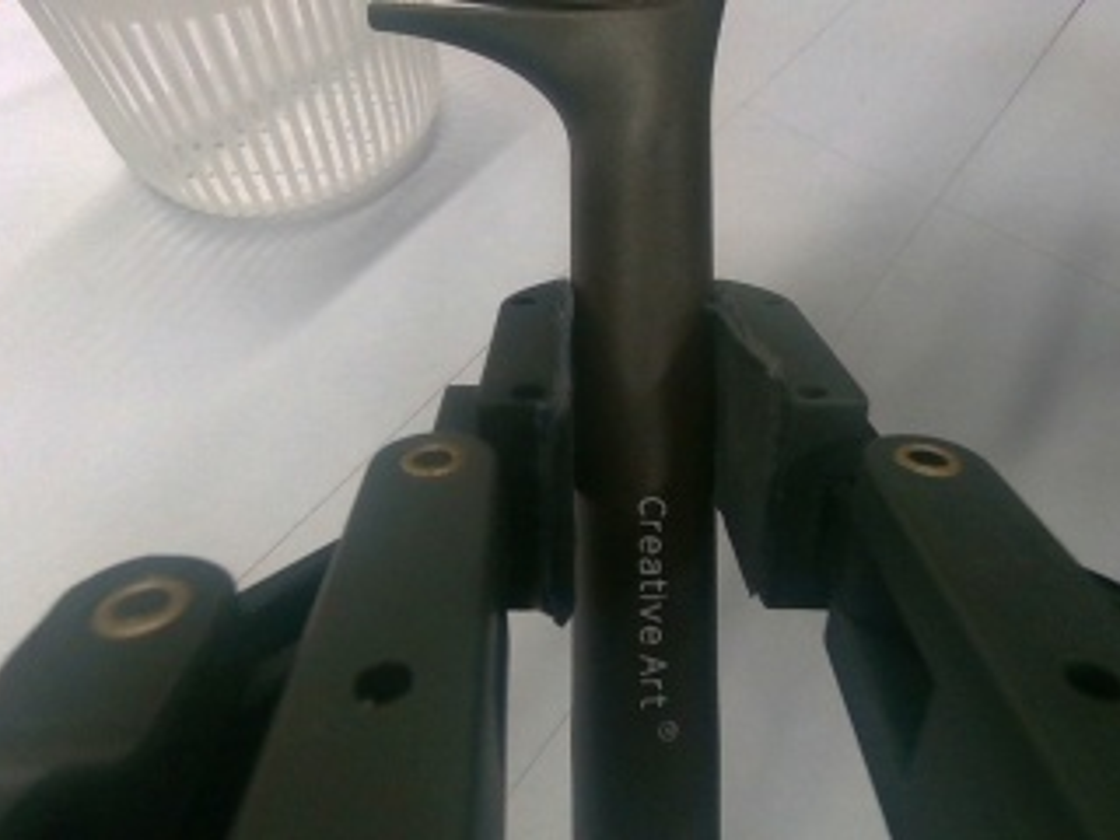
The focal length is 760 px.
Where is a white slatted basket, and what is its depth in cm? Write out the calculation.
Location: (260, 103)
Opposite edges: (89, 108), (435, 108)
Size in pixels = 435 - 89 = 346 px
Actual size ≈ 11.6 cm
Depth = focal length * actual size / size in pixels = 760 * 11.6 / 346 = 25.5 cm
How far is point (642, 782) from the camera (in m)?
0.093
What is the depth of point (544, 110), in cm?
32.3
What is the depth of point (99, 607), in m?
0.061
